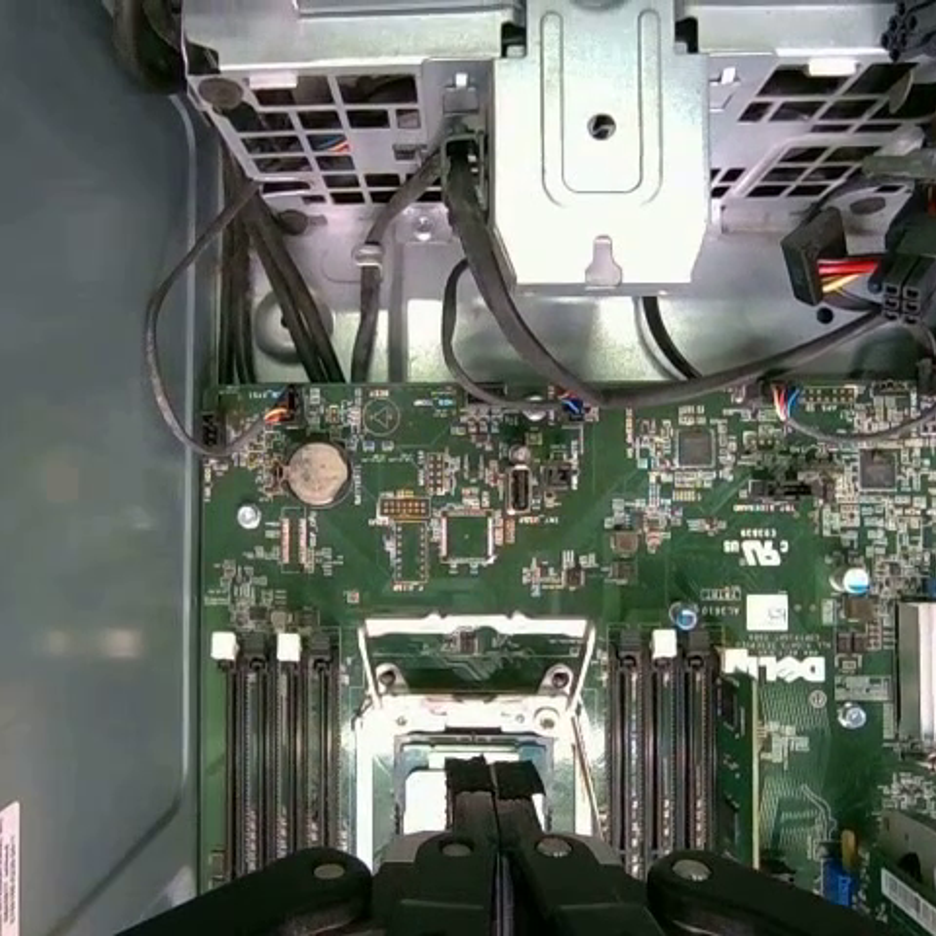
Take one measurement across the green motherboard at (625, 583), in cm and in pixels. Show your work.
True span ≈ 14.1 cm
Endpoints: (619, 850), (629, 411)
Span in pixels = √((629 - 619)² + (850 - 411)²) = 439 px
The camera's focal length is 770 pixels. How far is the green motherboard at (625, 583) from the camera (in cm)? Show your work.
Distance from the camera = focal length × true span / span in pixels = 770 × 14.1 / 439 = 24.7 cm
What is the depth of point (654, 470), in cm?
25.0
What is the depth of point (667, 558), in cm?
24.9
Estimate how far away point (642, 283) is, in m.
0.173
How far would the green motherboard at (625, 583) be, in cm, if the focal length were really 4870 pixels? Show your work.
Distance from the camera = focal length × true span / span in pixels = 4870 × 14.1 / 439 = 156.4 cm
